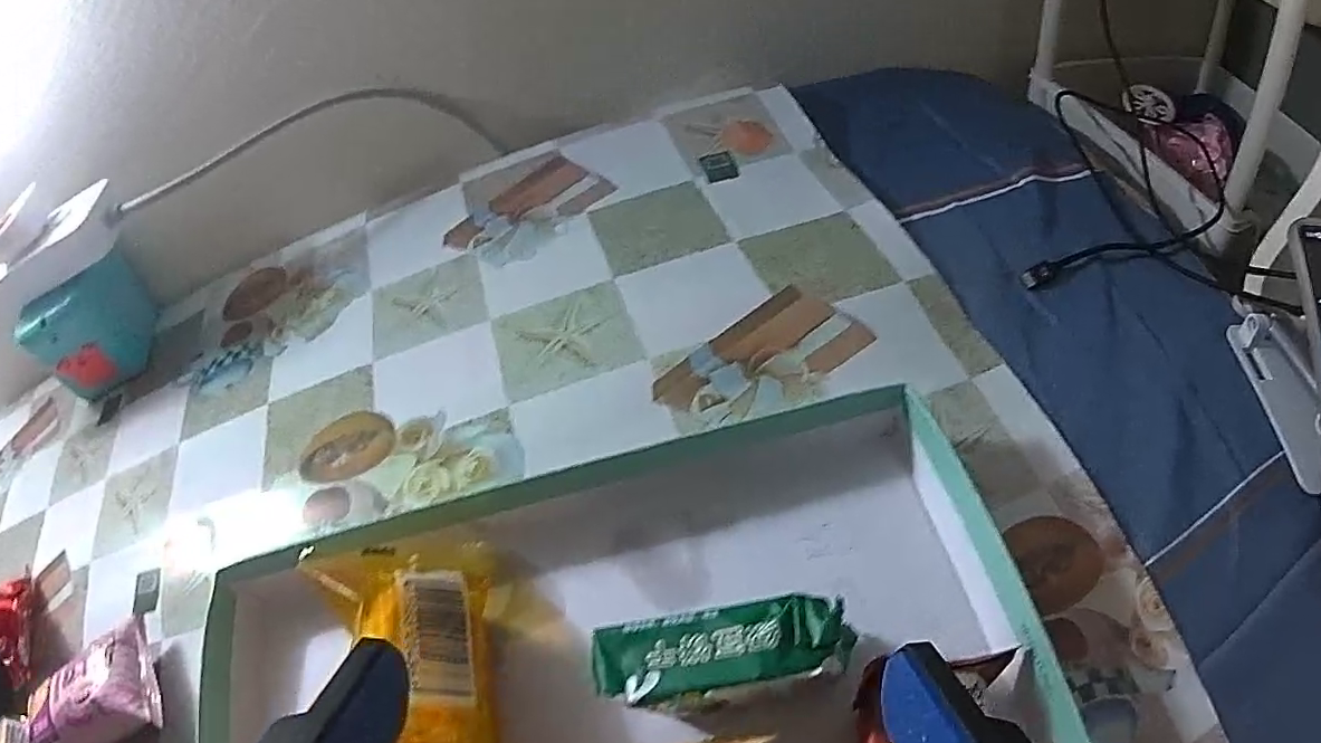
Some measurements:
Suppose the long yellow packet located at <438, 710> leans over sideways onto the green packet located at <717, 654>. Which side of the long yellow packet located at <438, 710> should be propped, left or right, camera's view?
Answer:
Right.
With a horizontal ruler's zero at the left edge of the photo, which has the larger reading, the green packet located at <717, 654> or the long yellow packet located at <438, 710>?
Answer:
The green packet.
